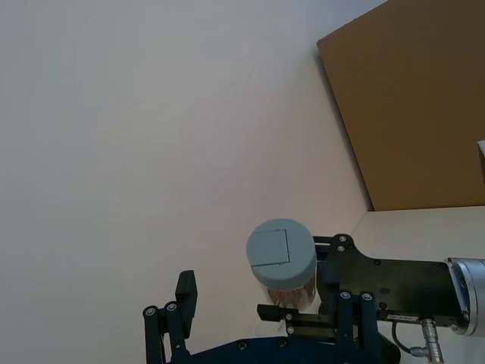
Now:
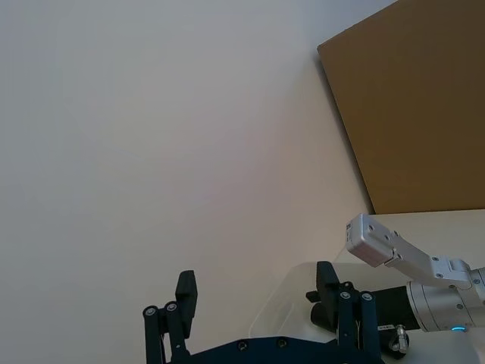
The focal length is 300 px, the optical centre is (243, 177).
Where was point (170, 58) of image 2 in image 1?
[168, 54]
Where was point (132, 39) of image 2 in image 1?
[129, 36]
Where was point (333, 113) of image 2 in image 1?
[332, 110]
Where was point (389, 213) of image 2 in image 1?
[389, 210]
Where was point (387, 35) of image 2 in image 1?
[387, 31]
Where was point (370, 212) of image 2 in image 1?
[369, 209]
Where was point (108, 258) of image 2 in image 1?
[107, 257]
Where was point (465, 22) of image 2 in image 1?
[467, 17]
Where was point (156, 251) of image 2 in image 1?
[155, 250]
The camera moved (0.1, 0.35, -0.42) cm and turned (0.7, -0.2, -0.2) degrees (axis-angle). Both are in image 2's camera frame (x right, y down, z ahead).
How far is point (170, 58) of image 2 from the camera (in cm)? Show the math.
Match in image 1: (168, 54)
Lens distortion: small
Corrected for the turn = (168, 54) rotated by (-0.7, 0.2, 0.2) degrees = (170, 58)
Parallax in x = 170 - 170 = 0 px, too small to triangulate
Depth by eye ≈ 51.8 cm
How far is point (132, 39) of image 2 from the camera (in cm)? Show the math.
Match in image 1: (129, 36)
Lens distortion: small
Corrected for the turn = (129, 36) rotated by (-0.7, 0.2, 0.2) degrees = (131, 40)
Parallax in x = 131 - 132 = -1 px, too small to triangulate
Depth by eye ≈ 47.3 cm
